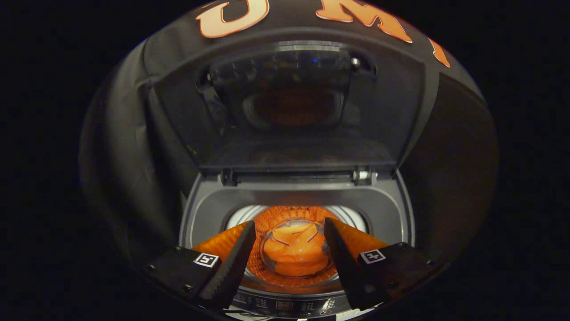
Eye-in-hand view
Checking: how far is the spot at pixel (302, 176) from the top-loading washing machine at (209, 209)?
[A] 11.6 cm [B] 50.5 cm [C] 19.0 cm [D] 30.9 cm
[C]
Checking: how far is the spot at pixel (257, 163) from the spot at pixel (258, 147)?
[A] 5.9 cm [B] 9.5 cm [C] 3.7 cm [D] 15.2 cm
[C]
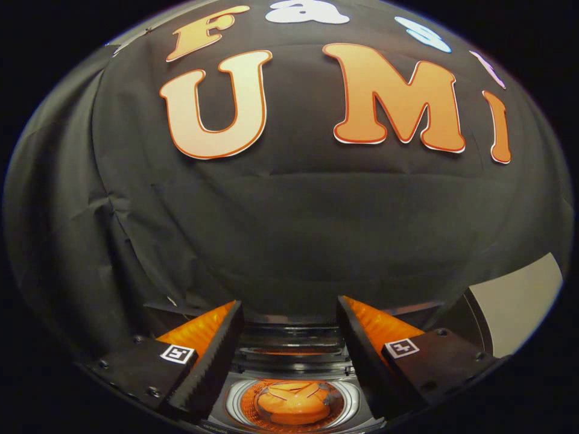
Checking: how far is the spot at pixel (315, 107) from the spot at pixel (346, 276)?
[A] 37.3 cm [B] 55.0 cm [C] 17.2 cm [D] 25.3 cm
[B]
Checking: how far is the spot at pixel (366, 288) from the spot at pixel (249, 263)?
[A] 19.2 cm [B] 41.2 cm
[B]
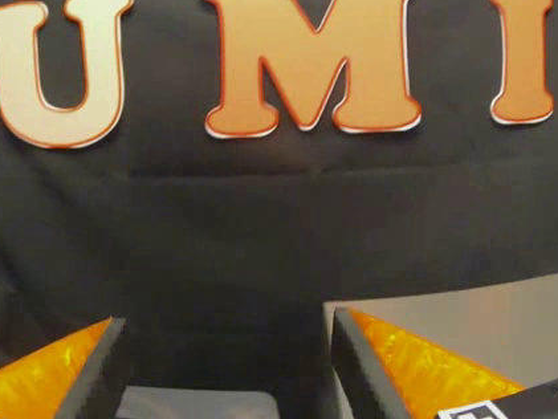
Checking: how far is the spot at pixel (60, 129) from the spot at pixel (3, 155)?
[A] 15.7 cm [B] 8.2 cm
[A]
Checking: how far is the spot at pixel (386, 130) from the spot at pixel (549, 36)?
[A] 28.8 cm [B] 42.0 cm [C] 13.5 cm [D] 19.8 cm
[B]
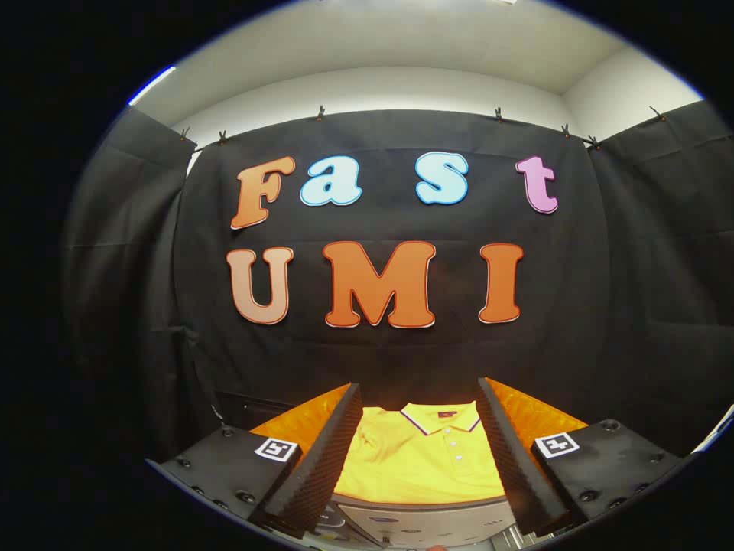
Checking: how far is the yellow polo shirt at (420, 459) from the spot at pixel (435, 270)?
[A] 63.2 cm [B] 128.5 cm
[A]
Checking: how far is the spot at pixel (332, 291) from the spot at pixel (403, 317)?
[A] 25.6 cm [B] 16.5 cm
[A]
